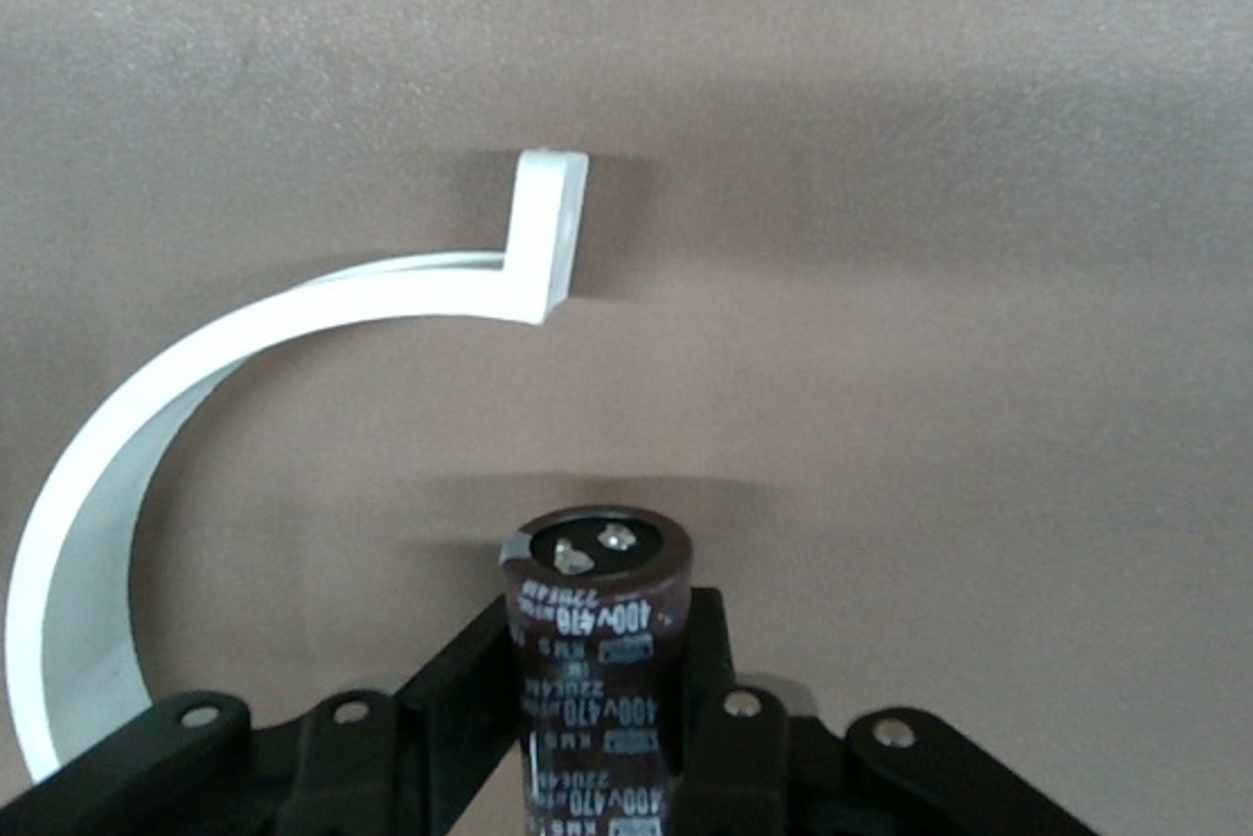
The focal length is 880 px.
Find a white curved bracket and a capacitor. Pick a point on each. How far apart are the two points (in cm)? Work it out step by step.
White curved bracket: at (73, 672), depth ≈ 16.0 cm
Capacitor: at (598, 575), depth ≈ 12.9 cm
Offset in the image plane ≈ 10.2 cm
Depth offset = 16.0 − 12.9 = 3.1 cm
Total distance = √(offset in the image plane² + depth offset²) = √(10.2² + 3.1²) = 10.7 cm
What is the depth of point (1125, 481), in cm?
16.6
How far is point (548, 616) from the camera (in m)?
0.126
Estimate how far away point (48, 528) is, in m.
0.145
